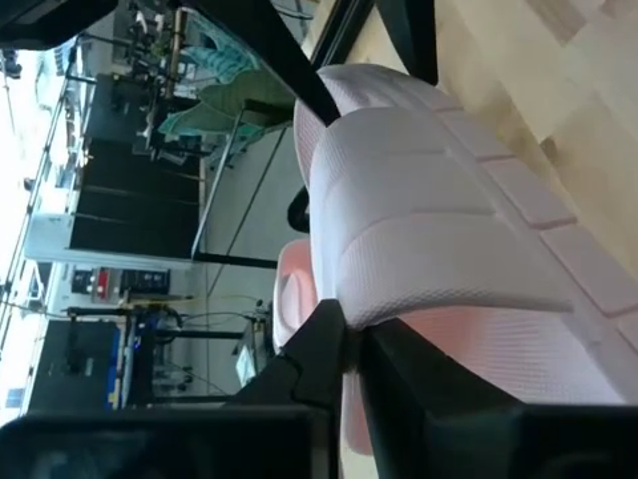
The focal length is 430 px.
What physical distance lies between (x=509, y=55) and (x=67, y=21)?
0.962 ft

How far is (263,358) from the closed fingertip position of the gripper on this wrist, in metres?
3.058

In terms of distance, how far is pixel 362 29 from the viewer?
1.784ft

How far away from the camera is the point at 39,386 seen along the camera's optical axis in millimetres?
2580

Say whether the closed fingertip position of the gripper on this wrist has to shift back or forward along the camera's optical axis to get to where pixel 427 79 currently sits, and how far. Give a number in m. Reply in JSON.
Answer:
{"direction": "forward", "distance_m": 0.034}

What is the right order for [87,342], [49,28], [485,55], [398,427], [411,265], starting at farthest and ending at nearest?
1. [87,342]
2. [485,55]
3. [49,28]
4. [411,265]
5. [398,427]

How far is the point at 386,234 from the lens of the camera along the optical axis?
10.2 centimetres

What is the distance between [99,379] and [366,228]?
10.268 ft

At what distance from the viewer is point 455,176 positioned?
0.363 ft

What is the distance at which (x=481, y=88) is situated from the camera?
342 millimetres

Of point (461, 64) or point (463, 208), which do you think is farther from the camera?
point (461, 64)

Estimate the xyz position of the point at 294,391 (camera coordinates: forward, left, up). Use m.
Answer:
(0.062, 0.004, -0.022)

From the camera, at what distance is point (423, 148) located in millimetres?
118

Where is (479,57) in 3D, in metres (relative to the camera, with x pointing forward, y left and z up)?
(0.348, -0.128, 0.146)

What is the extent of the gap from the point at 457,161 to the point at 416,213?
0.072 ft

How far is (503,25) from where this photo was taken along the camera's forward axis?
32.8 cm

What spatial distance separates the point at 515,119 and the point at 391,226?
253mm

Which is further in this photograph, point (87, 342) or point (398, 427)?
point (87, 342)

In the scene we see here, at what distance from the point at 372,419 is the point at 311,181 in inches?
3.09

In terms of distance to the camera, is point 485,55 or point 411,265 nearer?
point 411,265

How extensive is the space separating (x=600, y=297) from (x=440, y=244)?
3.4 cm

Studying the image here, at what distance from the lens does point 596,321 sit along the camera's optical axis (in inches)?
3.44

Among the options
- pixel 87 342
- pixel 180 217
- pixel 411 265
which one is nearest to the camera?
pixel 411 265

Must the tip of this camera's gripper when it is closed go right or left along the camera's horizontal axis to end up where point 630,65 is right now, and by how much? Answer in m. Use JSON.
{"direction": "right", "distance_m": 0.164}

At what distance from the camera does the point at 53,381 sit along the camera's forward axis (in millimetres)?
2619

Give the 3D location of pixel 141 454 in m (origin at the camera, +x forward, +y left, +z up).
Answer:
(0.035, 0.015, -0.018)

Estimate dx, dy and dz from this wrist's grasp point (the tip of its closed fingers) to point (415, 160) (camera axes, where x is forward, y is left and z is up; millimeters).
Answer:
(6, -18, 41)
